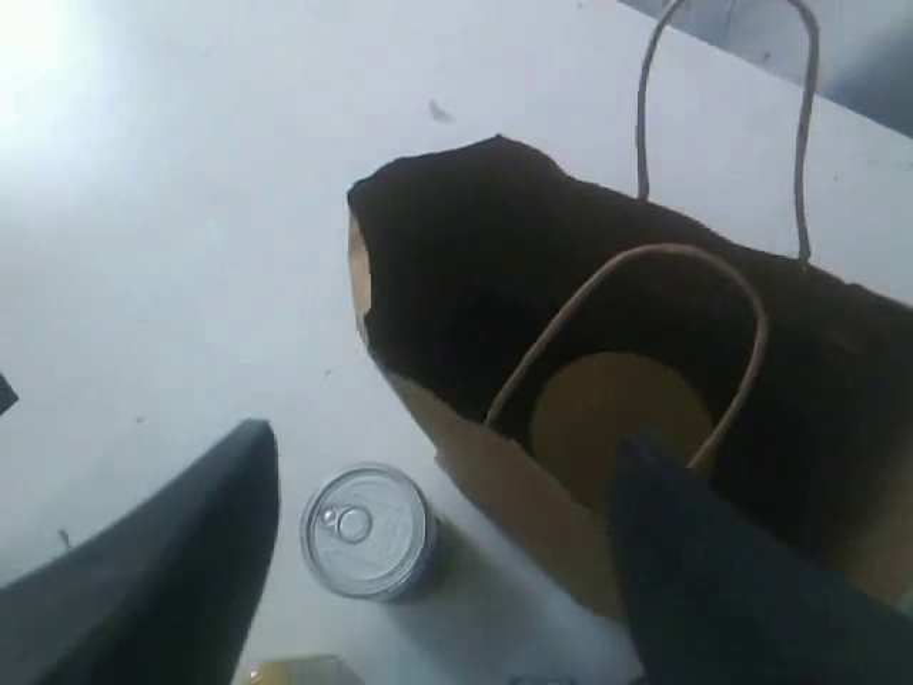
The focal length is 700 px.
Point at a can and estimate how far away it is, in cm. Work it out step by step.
Pixel: (368, 521)
Edges: (361, 598), (377, 464)
Size in the image = √((377 - 361)² + (598 - 464)²) = 135 px
Real size ≈ 7.0 cm
Depth = focal length · real size / size in the image = 700 · 7.0 / 135 = 36.3 cm
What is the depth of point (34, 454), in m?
0.593
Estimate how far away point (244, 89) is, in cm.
75.1
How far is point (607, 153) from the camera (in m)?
0.634
